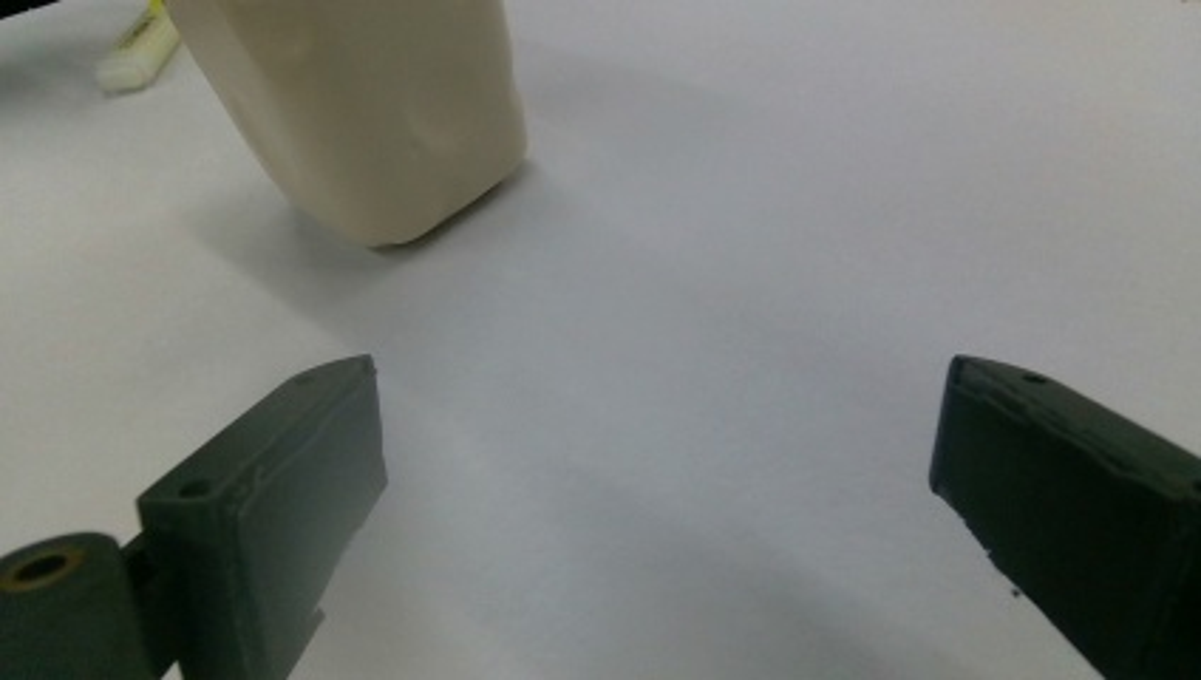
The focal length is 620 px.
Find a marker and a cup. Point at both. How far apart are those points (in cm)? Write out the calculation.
Marker: pixel (134, 46), depth: about 32.7 cm
Cup: pixel (369, 97), depth: about 17.1 cm
Offset across the image: about 20.5 cm
Depth offset = 32.7 - 17.1 = 15.6 cm
Distance = sqrt(offset across the image^2 + depth offset^2) = sqrt(20.5^2 + 15.6^2) = 25.8 cm
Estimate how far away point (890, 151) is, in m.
0.224
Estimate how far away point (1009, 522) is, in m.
0.079
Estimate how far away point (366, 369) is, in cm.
8.9
